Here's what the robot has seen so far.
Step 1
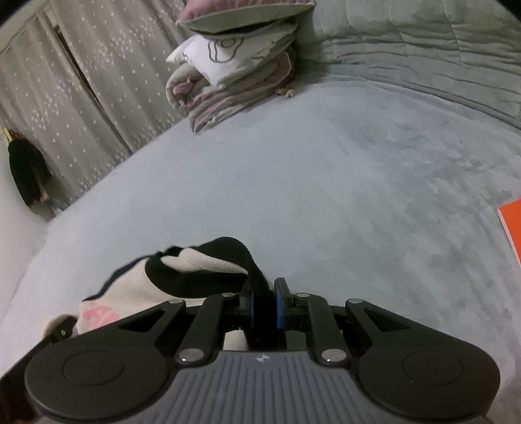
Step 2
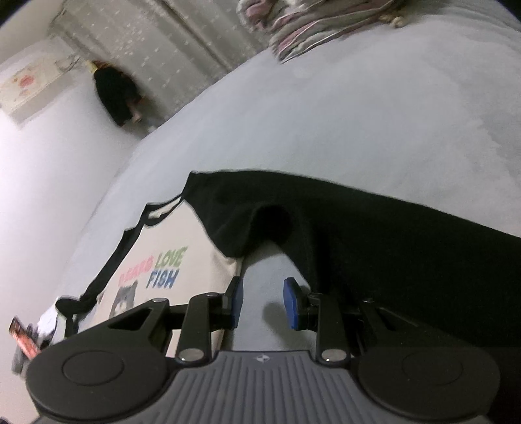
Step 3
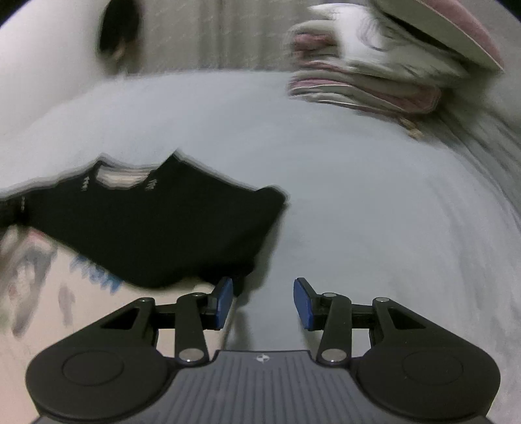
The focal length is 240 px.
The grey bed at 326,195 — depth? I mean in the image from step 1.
29.8 cm or so.
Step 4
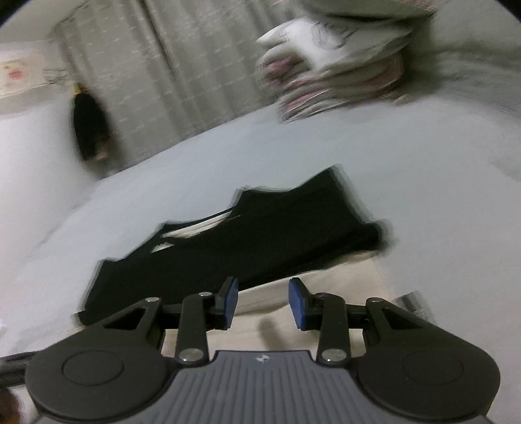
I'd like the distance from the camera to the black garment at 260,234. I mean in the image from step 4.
Approximately 26.8 cm.
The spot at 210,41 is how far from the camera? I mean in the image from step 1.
Depth: 66.7 cm.
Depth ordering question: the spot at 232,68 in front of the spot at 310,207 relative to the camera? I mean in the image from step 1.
no
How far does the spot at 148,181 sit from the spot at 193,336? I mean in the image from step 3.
That's roughly 25.8 cm.
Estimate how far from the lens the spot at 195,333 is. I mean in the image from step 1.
It's roughly 6.7 cm from the lens.
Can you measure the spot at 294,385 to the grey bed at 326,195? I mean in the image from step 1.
It comes to 27.3 cm.
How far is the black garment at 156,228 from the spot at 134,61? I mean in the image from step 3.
Around 276.6 cm, point to point.
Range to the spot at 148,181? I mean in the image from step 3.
Depth: 27.5 cm.
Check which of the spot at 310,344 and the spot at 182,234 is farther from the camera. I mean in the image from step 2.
The spot at 182,234 lies farther out.
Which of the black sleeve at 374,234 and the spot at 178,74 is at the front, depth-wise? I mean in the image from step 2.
Looks like the black sleeve at 374,234.
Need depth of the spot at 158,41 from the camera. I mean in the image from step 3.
Roughly 177.3 cm.
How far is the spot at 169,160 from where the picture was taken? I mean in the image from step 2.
Approximately 63.9 cm.
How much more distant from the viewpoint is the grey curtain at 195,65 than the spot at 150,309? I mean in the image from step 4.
Looks like 181.0 cm.
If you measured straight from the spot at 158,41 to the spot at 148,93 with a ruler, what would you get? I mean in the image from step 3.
My estimate is 185.5 cm.
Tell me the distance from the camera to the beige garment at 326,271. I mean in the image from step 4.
Maybe 20.2 cm.
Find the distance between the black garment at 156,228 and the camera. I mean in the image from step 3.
It's about 22.2 cm away.
